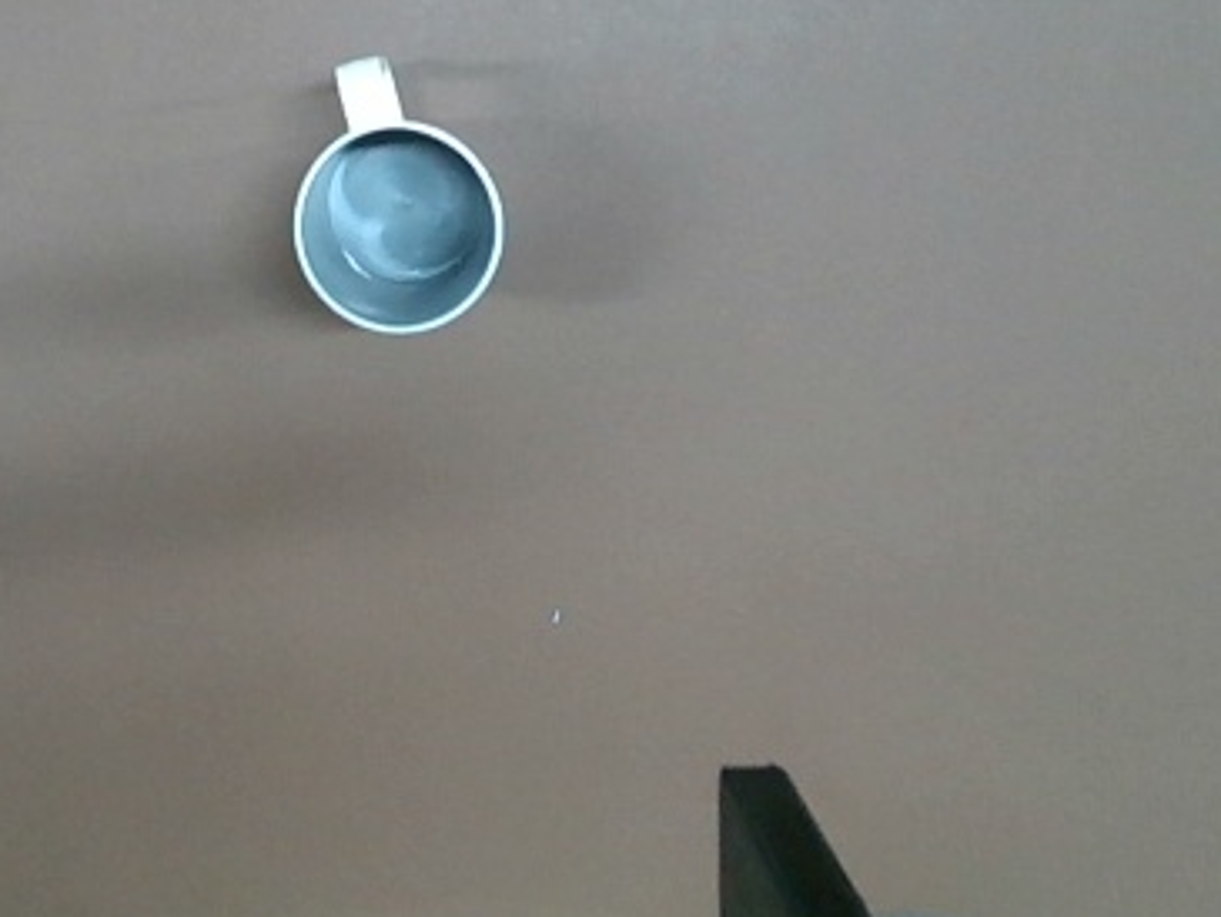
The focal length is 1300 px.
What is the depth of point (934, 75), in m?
0.573
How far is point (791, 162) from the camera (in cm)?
58.4
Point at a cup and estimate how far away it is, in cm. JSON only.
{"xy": [396, 205], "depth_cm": 58.8}
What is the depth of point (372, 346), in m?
0.607
